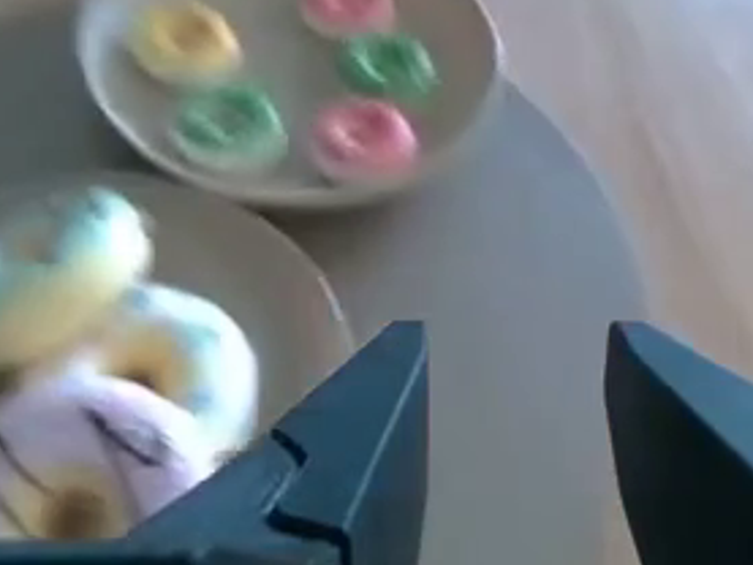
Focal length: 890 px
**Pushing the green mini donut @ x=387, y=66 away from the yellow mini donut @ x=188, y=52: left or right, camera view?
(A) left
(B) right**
B

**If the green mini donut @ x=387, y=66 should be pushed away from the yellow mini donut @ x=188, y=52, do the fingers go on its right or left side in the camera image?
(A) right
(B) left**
B

